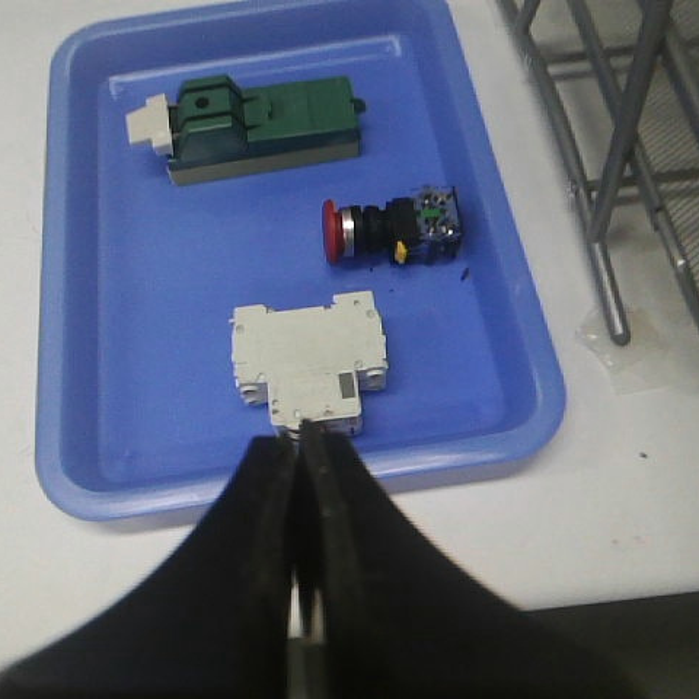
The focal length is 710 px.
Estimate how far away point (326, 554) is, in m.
0.08
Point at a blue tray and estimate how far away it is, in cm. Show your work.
Pixel: (152, 261)
Endpoints: (42, 279), (509, 211)
Apparent size = √((509 − 42)² + (279 − 211)²) = 472 px
True size ≈ 26.1 cm
Depth = focal length × true size / apparent size = 710 × 26.1 / 472 = 39.3 cm
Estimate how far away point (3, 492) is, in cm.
38.2
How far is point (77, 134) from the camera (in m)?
0.46
